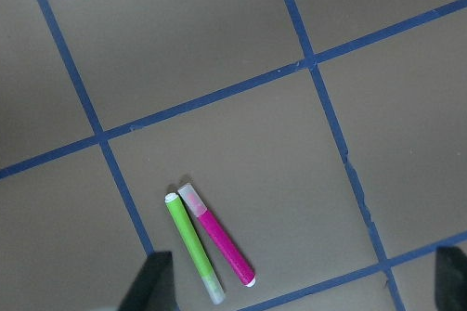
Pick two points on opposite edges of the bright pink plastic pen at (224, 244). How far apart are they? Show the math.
Real size: about 12.2 cm
Endpoints: (183, 186), (253, 284)
Size in pixels = sqrt((253 - 183)^2 + (284 - 186)^2) = 120 px
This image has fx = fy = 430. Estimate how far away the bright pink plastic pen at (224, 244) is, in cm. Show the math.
Distance = focal length * real size / size in pixels = 430 * 12.2 / 120 = 43.7 cm
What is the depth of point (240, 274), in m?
0.432
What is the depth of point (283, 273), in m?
0.438
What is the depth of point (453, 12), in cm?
41.6
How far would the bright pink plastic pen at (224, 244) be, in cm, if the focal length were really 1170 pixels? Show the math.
Distance = focal length * real size / size in pixels = 1170 * 12.2 / 120 = 119.0 cm
